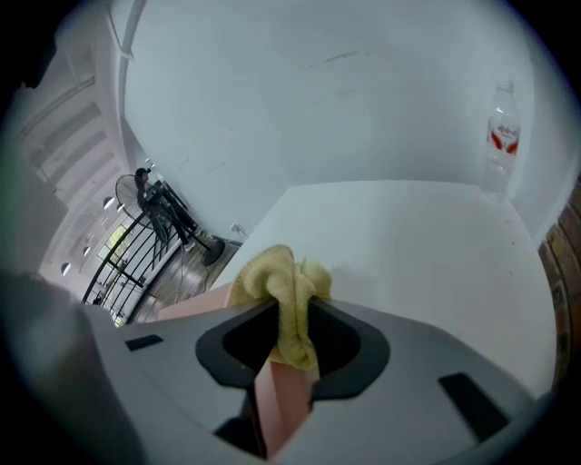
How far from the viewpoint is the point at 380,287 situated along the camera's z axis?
143 mm

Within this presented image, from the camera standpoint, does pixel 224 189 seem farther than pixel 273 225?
Yes

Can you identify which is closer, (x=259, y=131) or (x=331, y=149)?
(x=331, y=149)

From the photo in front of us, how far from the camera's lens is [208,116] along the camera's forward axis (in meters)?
0.445

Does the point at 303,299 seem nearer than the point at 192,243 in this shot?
Yes

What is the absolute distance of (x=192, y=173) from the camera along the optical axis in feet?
2.866

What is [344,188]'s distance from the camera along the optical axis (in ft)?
1.034

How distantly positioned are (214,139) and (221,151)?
0.065m

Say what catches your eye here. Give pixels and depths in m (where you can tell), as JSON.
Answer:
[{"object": "pink board", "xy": [277, 399]}, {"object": "floor fan", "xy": [150, 194]}, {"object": "cloth", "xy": [283, 291], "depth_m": 0.099}, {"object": "water bottle", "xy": [501, 136]}]

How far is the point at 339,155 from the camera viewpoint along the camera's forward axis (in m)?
0.362

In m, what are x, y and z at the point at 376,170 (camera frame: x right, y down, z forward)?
(0.233, -0.172, 0.335)

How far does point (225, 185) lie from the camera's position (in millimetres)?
775

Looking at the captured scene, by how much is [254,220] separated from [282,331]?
873mm

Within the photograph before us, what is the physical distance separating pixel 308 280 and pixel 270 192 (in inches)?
22.74

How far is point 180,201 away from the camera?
1.549 m

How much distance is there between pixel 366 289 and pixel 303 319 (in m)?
0.097

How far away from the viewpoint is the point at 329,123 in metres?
0.310

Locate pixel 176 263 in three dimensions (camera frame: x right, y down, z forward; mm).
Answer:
(-2078, 578, 1977)
